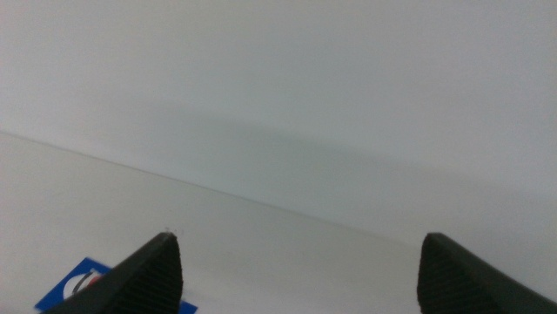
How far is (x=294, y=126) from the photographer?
66.3cm

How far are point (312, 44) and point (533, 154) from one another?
1.214ft

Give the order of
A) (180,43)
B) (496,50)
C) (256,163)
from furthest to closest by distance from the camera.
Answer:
(256,163) → (180,43) → (496,50)

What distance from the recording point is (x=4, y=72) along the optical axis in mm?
769

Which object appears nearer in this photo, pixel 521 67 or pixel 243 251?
pixel 521 67

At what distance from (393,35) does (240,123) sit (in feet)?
0.943

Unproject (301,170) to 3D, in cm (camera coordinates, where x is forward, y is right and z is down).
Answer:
(71.0, 4.1, 2.6)

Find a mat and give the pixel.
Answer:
[74, 286]

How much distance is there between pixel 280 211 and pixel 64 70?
1.563 ft

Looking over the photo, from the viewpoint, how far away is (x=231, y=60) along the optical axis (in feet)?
2.051

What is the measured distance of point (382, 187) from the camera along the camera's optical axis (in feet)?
2.254

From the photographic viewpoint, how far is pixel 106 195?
27.78 inches

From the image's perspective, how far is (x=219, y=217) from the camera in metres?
0.713

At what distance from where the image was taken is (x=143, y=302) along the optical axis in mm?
92

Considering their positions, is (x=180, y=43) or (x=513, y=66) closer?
(x=513, y=66)

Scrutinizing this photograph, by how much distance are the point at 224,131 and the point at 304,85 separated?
174 millimetres

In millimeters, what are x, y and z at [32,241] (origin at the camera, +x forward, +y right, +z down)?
(610, -380, 131)

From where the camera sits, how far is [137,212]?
0.688 m
